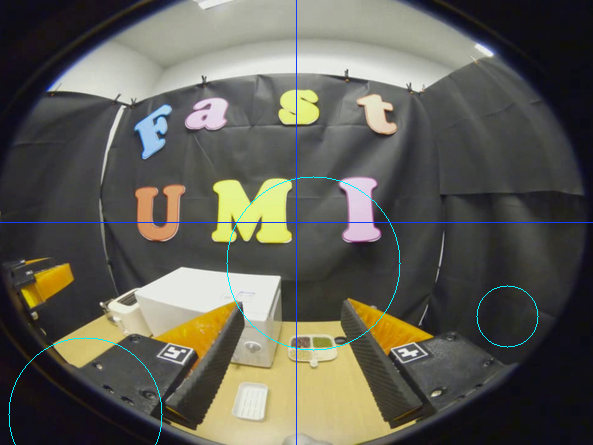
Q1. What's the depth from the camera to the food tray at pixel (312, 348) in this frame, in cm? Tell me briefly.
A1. Around 54.1 centimetres.

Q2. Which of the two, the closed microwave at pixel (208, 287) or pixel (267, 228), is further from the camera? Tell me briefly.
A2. Probably pixel (267, 228).

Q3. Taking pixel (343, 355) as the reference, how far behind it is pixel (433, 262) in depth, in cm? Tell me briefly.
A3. 29.4 centimetres farther.

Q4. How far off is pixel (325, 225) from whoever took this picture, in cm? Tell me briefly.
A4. The camera is 83.9 centimetres from pixel (325, 225).

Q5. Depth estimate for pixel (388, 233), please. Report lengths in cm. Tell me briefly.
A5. Its depth is about 81.6 centimetres.

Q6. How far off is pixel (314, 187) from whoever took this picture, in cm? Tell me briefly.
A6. The depth is 84.8 centimetres.

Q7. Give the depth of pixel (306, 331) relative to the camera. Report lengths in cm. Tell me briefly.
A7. Roughly 66.6 centimetres.

